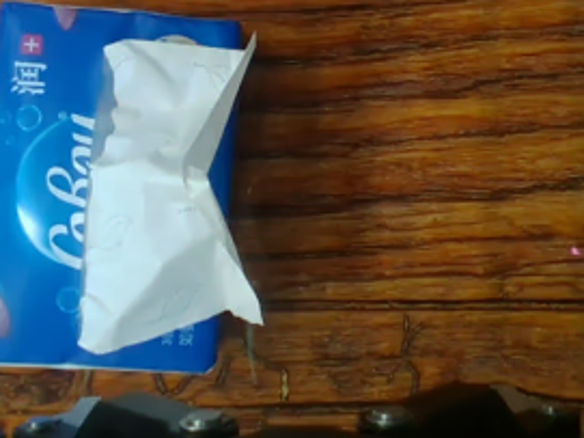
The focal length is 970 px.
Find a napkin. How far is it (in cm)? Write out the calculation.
Pixel: (162, 264)
Edges: (164, 41), (169, 330)
Apparent span = sqrt((169 - 164)**2 + (330 - 41)**2) = 289 px
Real span ~ 10.9 cm
Distance = focal length * real span / apparent span = 970 * 10.9 / 289 = 36.6 cm
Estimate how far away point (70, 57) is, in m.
0.372
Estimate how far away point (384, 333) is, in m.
0.421
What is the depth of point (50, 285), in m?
0.370
